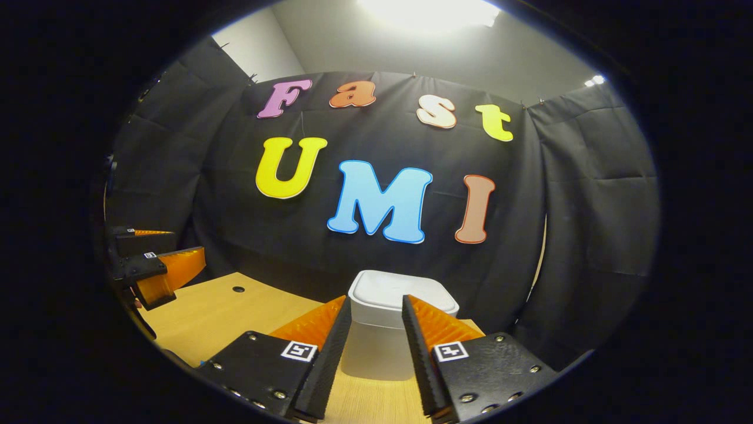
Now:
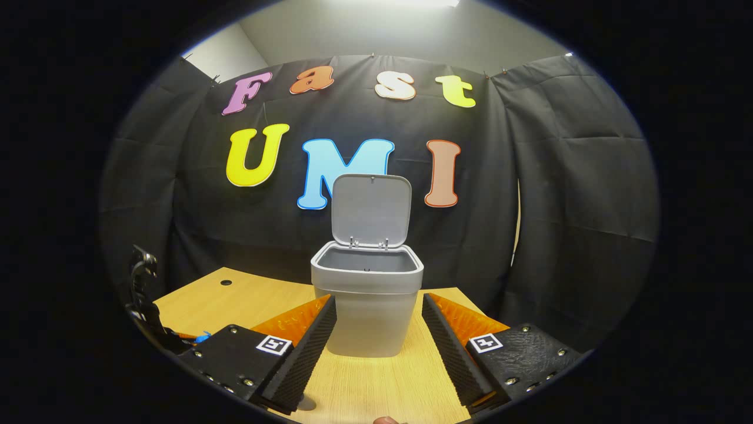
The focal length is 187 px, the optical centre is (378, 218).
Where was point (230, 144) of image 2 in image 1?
[263, 150]
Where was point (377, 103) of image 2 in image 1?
[418, 129]
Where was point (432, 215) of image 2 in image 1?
[460, 250]
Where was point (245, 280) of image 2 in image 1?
[259, 290]
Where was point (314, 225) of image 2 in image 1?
[341, 248]
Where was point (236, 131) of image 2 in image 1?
[270, 138]
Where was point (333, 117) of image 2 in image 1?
[373, 139]
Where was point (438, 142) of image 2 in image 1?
[475, 177]
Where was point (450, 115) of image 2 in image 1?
[488, 149]
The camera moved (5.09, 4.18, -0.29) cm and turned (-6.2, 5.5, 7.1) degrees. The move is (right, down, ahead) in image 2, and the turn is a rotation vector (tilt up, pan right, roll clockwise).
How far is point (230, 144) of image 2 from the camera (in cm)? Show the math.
In image 1: (263, 150)
Lens distortion: too large to triangulate
Depth by eye ≈ 57.2 cm
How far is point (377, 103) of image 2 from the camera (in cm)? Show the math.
In image 1: (418, 129)
Lens distortion: too large to triangulate
Depth by eye ≈ 63.7 cm
